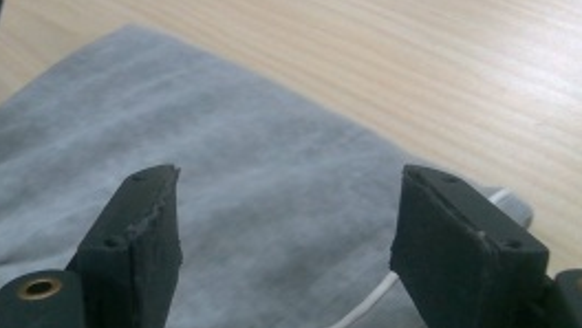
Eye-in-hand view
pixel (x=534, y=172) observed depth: 211 mm.
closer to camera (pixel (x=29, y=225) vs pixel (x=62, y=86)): Pixel (x=29, y=225).
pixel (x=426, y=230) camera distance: 87 mm.
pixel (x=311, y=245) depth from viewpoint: 180 mm.
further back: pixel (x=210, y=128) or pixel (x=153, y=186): Pixel (x=210, y=128).
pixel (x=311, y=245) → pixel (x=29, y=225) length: 115 mm.
